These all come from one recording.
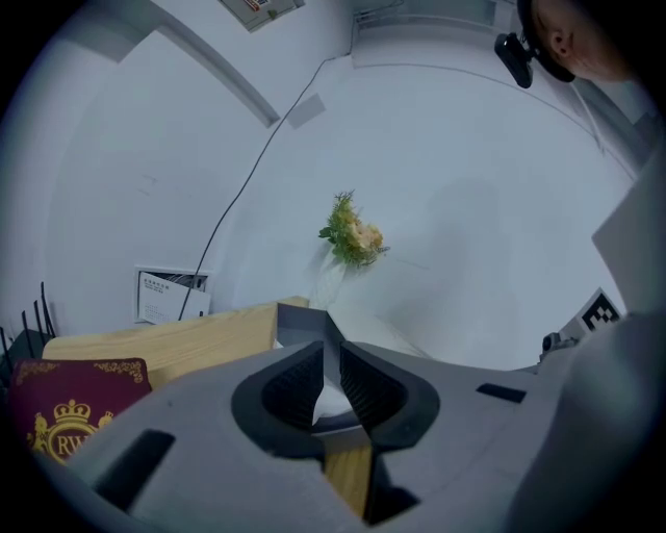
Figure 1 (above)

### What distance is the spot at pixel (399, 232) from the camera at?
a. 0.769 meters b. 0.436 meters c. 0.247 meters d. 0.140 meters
b

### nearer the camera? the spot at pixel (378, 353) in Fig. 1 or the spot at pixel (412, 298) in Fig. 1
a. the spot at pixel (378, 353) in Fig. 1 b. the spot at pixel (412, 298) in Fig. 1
a

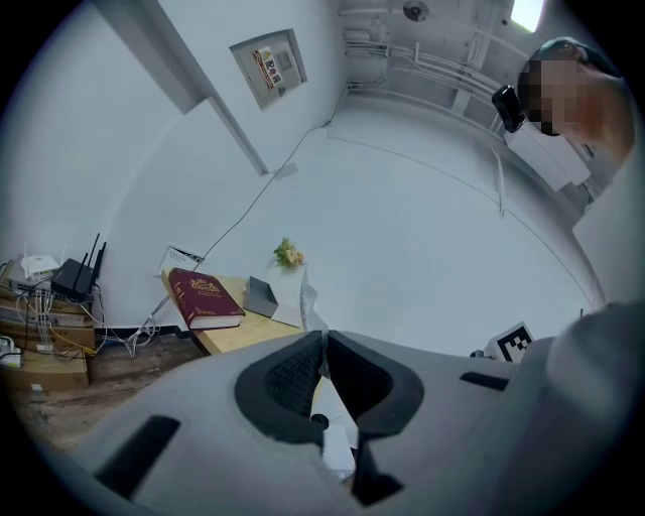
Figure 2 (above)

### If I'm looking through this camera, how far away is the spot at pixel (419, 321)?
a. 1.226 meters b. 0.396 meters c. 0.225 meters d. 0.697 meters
d

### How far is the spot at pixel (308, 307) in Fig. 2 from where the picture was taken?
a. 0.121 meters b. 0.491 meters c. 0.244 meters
a

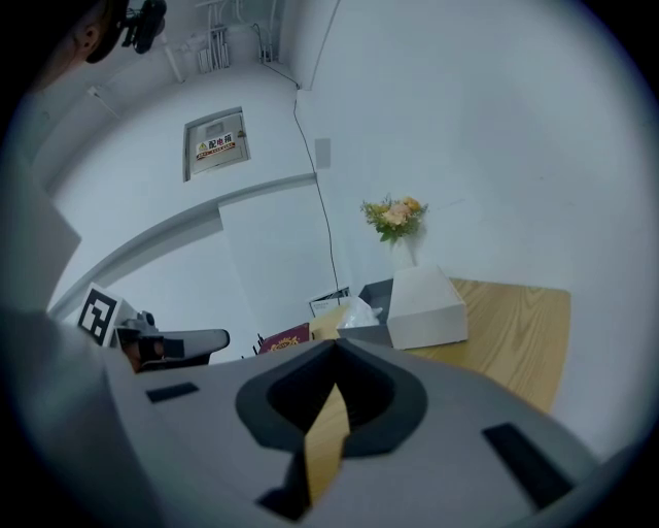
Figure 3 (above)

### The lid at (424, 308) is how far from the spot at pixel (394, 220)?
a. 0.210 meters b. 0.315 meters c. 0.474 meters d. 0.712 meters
b

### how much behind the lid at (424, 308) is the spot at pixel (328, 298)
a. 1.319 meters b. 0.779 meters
b

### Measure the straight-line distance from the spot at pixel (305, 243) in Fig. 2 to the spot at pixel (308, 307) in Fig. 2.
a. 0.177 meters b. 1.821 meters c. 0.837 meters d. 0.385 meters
c

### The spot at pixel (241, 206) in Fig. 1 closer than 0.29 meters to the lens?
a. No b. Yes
a

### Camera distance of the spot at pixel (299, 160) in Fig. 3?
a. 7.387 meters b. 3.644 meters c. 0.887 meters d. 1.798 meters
c

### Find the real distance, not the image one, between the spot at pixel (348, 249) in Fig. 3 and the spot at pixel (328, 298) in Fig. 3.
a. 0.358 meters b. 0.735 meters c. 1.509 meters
a

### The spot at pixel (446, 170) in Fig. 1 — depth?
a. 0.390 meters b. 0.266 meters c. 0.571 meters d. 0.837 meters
a

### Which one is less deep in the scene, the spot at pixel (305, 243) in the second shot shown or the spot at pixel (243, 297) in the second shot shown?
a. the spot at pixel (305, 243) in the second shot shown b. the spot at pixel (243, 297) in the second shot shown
b

